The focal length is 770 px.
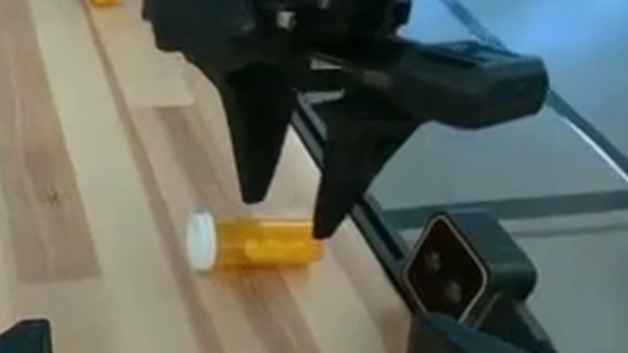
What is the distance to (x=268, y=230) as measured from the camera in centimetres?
37.0

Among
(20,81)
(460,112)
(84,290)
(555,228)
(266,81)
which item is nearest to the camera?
(460,112)

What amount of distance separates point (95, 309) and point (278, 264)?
9.3cm

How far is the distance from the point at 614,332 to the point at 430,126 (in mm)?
729

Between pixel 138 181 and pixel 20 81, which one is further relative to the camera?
pixel 20 81

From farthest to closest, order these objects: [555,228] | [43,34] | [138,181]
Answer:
[555,228] > [43,34] > [138,181]

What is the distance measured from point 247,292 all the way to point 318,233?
0.045 m

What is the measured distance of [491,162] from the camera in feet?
6.995

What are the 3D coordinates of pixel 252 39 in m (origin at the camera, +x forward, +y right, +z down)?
(0.273, -0.023, -0.048)

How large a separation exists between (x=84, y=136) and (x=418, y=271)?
0.200 m

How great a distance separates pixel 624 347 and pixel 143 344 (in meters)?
1.550

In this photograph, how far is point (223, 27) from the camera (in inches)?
10.72

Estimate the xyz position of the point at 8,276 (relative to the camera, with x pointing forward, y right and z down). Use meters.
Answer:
(0.333, -0.140, 0.046)

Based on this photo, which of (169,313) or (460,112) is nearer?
(460,112)

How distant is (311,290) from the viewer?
0.377m

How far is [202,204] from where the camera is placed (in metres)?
0.407

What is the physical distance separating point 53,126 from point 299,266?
0.167 meters

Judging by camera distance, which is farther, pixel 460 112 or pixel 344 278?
pixel 344 278

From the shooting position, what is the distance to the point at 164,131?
453 millimetres

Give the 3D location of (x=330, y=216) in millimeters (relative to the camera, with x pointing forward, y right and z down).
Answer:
(352, 6, 18)

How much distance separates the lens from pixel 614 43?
2840 mm

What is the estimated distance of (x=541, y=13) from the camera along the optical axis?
2923 millimetres

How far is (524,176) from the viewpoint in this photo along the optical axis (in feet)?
6.954
